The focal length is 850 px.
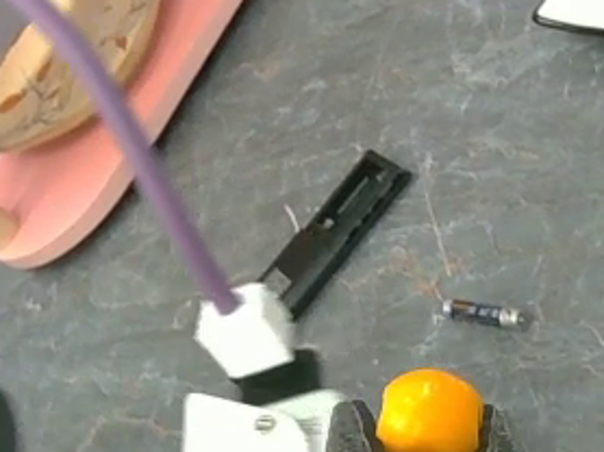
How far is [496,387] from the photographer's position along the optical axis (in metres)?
0.372

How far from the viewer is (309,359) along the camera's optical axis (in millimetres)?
229

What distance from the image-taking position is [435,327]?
412 mm

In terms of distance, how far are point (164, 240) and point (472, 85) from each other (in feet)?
0.778

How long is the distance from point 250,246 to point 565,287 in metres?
0.221

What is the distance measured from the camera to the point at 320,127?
0.554 metres

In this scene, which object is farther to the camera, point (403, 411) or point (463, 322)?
point (463, 322)

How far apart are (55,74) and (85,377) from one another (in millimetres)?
280

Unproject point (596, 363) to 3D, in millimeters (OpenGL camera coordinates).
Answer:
(125, -58, -346)

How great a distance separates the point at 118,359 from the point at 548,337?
11.84 inches

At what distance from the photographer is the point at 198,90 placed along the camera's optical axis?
0.672m

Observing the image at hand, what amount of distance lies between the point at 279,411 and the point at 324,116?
361mm

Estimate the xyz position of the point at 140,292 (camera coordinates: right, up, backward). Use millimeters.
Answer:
(-105, -45, -586)

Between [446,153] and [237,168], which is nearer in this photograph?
[446,153]

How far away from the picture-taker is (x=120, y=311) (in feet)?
1.932

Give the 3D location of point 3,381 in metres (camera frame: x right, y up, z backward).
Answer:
(-0.209, -0.112, -0.635)

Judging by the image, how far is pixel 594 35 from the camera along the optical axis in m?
0.445

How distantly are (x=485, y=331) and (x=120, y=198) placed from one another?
35.2 centimetres

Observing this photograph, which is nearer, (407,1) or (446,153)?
(446,153)

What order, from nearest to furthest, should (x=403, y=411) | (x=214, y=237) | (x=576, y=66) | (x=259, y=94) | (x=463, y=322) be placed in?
(x=403, y=411), (x=463, y=322), (x=576, y=66), (x=214, y=237), (x=259, y=94)

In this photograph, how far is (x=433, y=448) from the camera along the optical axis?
0.384 ft

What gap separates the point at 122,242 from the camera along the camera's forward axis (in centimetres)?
62.9

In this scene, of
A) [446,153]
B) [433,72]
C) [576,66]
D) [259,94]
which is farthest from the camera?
[259,94]
